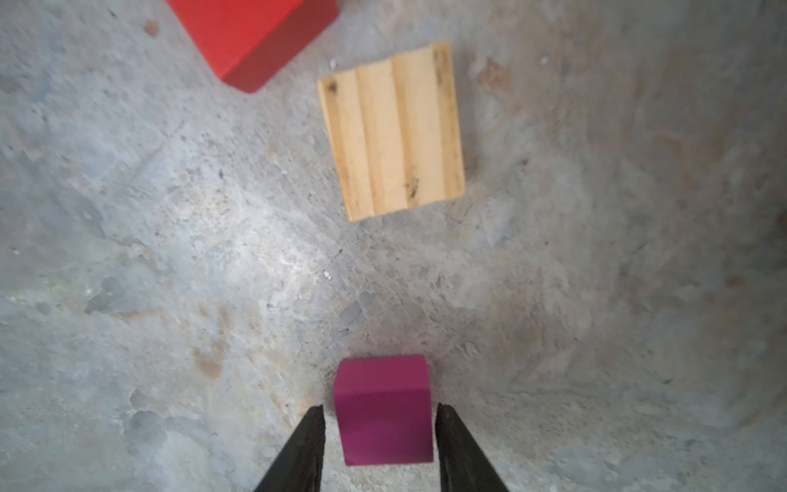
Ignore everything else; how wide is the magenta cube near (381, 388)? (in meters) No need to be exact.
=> Around 0.03 m across.
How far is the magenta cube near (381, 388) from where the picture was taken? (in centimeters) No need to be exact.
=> It's roughly 8 cm from the lens.
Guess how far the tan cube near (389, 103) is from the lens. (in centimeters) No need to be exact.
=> The camera is 6 cm from the tan cube near (389, 103).
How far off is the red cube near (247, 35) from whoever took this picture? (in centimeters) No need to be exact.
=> Estimated at 6 cm.
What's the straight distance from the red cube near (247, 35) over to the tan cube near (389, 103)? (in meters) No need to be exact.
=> Roughly 0.03 m in a straight line.
